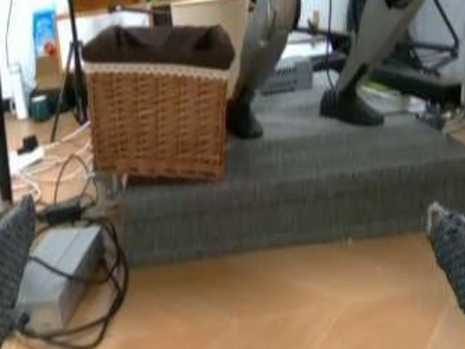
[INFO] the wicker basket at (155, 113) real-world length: 283 mm
